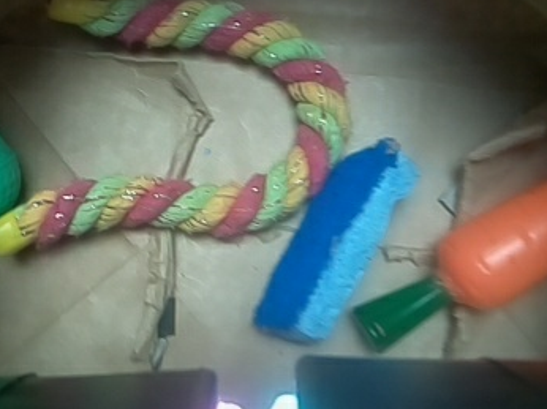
Q: Measure the orange toy carrot at (495, 256) to the blue sponge at (323, 264), straight line. Answer in cm. Round it.
A: 6 cm.
Q: The blue sponge: how long? Answer in cm. Round it.
A: 7 cm.
